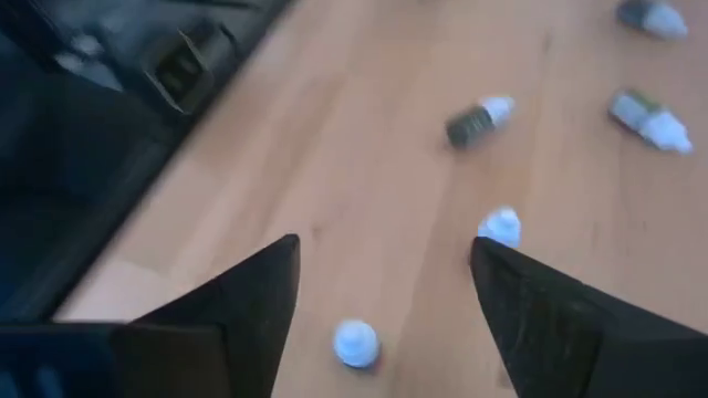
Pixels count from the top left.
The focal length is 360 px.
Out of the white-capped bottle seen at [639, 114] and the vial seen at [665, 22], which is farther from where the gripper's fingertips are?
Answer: the vial
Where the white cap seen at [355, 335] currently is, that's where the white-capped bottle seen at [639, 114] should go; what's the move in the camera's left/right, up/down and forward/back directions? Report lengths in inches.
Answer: 6.7 inches to the left, 4.1 inches down, 2.7 inches back
